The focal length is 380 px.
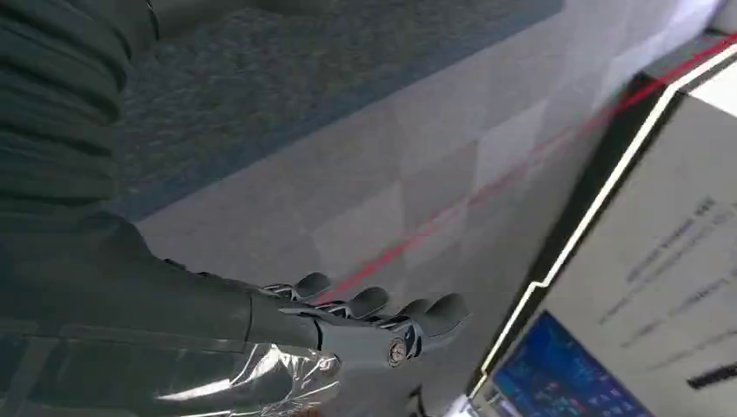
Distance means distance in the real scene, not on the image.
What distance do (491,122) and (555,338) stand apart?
11.868 feet

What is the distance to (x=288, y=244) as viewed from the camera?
169.4 cm

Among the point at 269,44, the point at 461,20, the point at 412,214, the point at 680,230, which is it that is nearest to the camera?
the point at 269,44

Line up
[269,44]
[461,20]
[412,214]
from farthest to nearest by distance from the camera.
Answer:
[412,214]
[461,20]
[269,44]

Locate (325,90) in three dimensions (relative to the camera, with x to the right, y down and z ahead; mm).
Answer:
(-147, -404, 1260)

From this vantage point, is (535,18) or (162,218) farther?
(535,18)

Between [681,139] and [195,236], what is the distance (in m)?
3.417

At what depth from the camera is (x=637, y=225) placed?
10.974 ft

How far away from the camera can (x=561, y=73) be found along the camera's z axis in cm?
214.4

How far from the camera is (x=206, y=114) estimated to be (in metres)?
1.065

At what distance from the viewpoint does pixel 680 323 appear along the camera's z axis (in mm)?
3272

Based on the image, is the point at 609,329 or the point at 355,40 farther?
the point at 609,329

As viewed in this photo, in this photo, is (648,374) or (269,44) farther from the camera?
(648,374)

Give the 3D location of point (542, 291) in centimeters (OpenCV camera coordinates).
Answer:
(213.2, 98.9, 460.1)

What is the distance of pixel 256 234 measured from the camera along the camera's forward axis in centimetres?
152.6

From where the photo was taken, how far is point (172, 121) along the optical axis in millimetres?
1017

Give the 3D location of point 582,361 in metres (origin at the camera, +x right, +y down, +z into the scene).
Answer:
(2.474, 1.749, 4.319)

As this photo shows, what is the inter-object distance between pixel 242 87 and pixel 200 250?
2.127ft

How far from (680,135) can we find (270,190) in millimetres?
3123

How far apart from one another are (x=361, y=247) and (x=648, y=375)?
3551 mm

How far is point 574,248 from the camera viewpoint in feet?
13.241

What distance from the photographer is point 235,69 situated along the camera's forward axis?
103.0cm

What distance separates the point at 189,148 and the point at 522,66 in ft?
5.245
